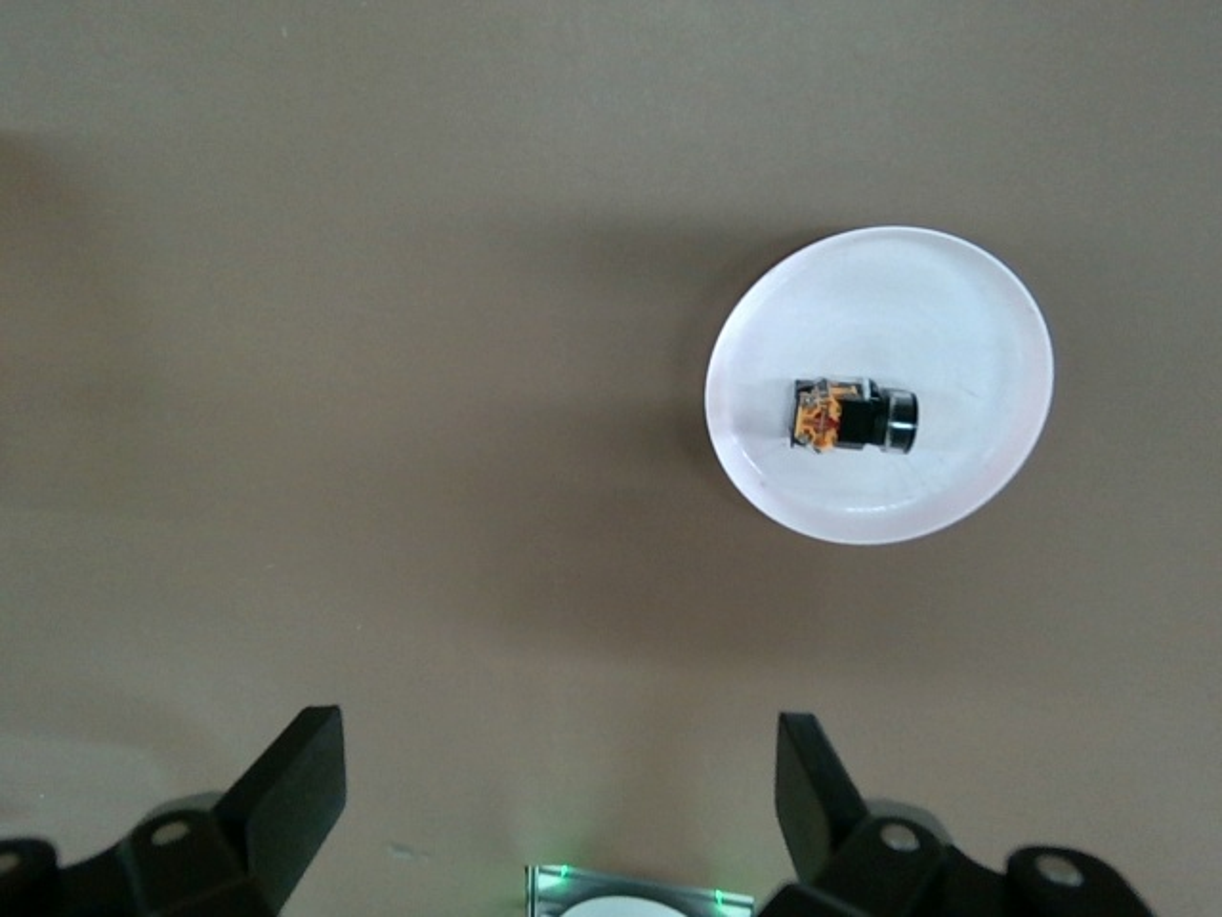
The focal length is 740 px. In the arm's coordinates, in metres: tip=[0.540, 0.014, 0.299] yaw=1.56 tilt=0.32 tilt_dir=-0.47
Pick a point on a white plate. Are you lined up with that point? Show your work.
White plate: pixel (905, 306)
Spot straight below the gripper: (663, 367)
Gap right in the picture ≈ 0.131 m
Gap up in the picture ≈ 0.039 m
Picture right, in the arm's axes = (cos(yaw), sin(yaw)) = (cos(1.56), sin(1.56)) = (0.011, 1.000)
Picture up, in the arm's axes = (-sin(yaw), cos(yaw)) = (-1.000, 0.011)
Move = gap right · picture right + gap up · picture up = 0.131 · (0.011, 1.000) + 0.039 · (-1.000, 0.011) = (-0.038, 0.131) m
Target = tip + move = (0.540, 0.014) + (-0.038, 0.131) = (0.502, 0.145) m
Length of the move = √((-0.038)² + 0.131²) = 0.136 m
Lined up (within 0.02 m)? 0.136 ≥ 0.02, so no
